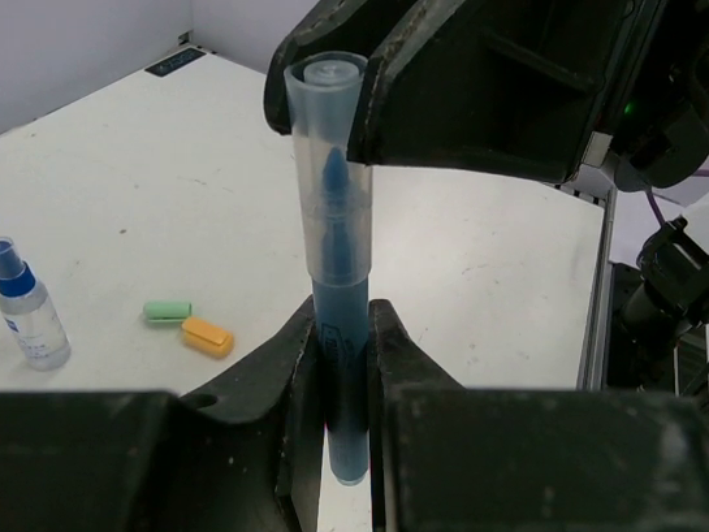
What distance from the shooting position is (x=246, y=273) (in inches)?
20.60

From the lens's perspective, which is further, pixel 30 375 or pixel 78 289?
pixel 78 289

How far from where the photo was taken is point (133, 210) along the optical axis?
559 millimetres

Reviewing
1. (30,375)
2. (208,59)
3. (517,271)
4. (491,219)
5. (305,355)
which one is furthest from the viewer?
(208,59)

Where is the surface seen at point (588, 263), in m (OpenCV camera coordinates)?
(0.290, -0.003, 0.621)

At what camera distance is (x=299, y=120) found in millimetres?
76

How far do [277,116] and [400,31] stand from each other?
2.2cm

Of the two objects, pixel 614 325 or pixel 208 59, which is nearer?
pixel 614 325

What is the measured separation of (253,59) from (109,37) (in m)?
0.227

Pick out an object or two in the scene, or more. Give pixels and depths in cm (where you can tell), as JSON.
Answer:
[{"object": "blue marker", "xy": [333, 241], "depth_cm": 9.3}, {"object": "blue-capped clear bottle", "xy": [22, 306]}, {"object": "orange eraser", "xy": [207, 337], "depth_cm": 44.9}, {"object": "clear cap", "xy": [324, 106]}, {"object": "green eraser", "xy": [165, 310], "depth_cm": 46.1}]

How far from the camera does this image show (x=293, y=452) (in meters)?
0.081

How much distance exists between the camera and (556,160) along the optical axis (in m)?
0.123

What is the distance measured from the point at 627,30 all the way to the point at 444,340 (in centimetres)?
40.5

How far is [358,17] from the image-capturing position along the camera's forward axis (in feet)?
0.277

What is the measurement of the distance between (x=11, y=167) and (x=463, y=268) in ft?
1.710

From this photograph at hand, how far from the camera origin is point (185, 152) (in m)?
0.640

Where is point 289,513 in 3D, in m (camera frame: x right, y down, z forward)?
(-0.010, 0.038, 0.079)

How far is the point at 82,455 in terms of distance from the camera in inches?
1.30
